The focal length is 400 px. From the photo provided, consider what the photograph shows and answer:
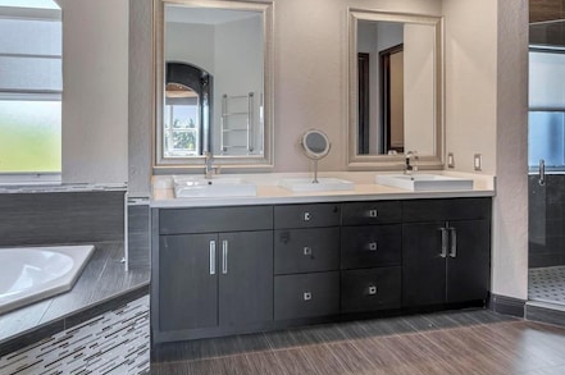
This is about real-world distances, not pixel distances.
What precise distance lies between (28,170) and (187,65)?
1339mm

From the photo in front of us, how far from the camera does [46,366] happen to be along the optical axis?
1589 millimetres

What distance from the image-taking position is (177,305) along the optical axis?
2.32 meters

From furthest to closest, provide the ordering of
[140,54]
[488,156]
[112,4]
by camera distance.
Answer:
[488,156]
[112,4]
[140,54]

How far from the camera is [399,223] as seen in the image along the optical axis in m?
2.78

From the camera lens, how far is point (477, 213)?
2.98 metres

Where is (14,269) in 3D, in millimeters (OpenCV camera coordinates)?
(-1613, 492, 2288)

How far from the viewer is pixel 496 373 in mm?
2227

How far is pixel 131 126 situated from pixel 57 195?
88 cm

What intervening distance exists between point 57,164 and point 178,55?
1.16 meters

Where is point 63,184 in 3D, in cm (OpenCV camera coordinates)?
(-150, -2, 259)

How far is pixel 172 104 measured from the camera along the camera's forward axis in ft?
9.22

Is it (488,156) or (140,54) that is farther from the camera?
(488,156)

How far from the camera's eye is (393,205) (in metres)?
2.76

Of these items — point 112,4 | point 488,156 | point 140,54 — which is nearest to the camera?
point 140,54

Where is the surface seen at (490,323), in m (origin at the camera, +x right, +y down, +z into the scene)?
(1.36, 0.89, 2.85)

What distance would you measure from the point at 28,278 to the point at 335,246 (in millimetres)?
1860

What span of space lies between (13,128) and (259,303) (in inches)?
81.0

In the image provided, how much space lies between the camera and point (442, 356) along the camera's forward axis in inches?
93.6

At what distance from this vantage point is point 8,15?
2.43 meters

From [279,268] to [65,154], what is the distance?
1.62 metres

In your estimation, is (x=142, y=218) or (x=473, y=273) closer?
(x=142, y=218)

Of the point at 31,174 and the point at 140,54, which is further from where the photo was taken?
the point at 31,174
